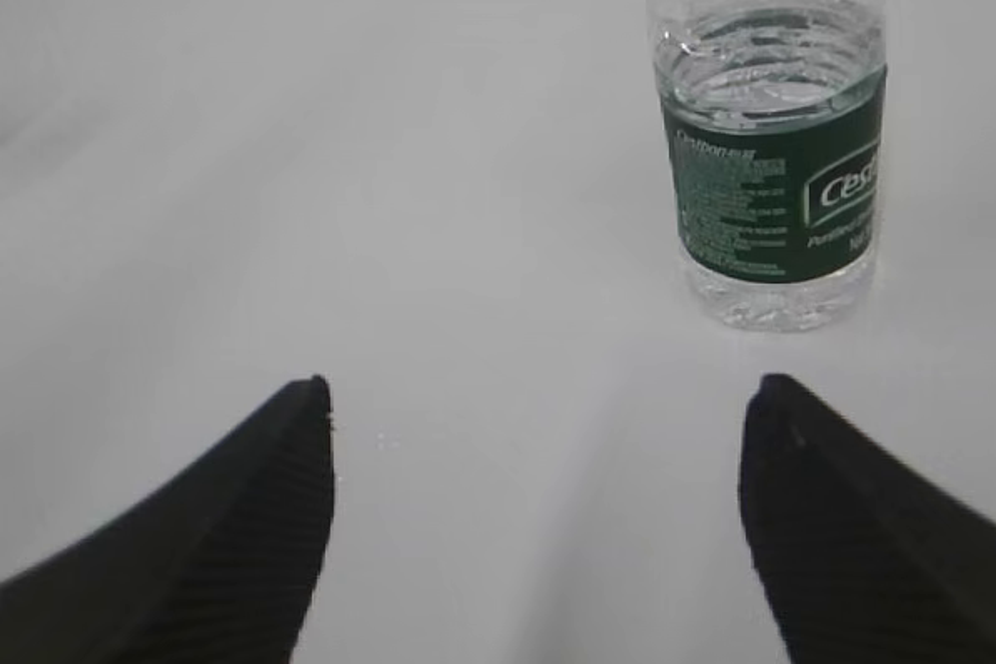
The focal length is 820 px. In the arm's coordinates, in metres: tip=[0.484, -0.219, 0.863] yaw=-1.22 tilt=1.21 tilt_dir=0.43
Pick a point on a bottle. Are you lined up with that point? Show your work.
Bottle: at (771, 114)
Spot straight below the gripper: (616, 650)
Gap right in the image ~ 0.056 m
Gap up in the image ~ 0.095 m
Image right, in the arm's axes = (cos(yaw), sin(yaw)) = (cos(-1.22), sin(-1.22)) = (0.344, -0.939)
Image up, in the arm's axes = (-sin(yaw), cos(yaw)) = (0.939, 0.344)
Move = gap right * image right + gap up * image up = 0.056 * (0.344, -0.939) + 0.095 * (0.939, 0.344) = (0.108, -0.020) m
Goal = tip + move = (0.484, -0.219) + (0.108, -0.020) = (0.592, -0.239) m
Length of the move = sqrt(0.108**2 + (-0.020)**2) = 0.110 m
Lined up (within 0.02 m)? 0.110 >= 0.02, so no
